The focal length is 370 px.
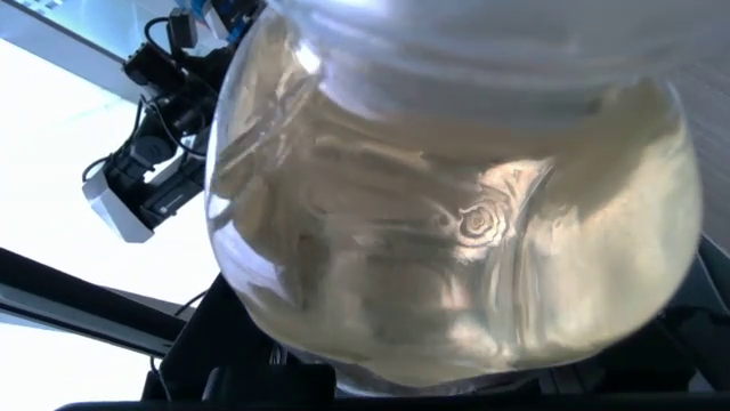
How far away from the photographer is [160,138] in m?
0.518

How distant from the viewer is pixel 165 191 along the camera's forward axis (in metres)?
0.571

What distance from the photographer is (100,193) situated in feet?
1.783

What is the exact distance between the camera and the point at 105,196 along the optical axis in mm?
544

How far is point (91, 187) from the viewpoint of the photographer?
0.550 metres

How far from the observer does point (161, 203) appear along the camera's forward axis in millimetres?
576

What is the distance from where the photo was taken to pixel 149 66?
0.464 m
